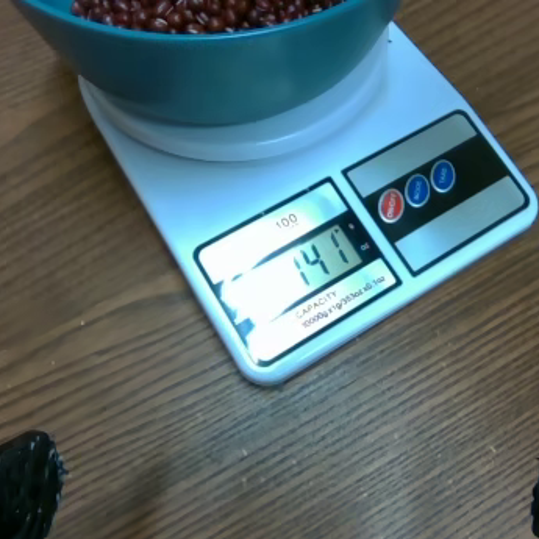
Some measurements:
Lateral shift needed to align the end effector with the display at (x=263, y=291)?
1.7 cm to the left
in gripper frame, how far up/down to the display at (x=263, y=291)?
2.0 cm down
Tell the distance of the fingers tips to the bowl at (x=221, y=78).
Roughly 12.0 cm
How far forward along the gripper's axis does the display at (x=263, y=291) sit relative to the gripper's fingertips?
Roughly 11.0 cm
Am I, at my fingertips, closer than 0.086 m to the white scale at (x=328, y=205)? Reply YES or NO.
NO
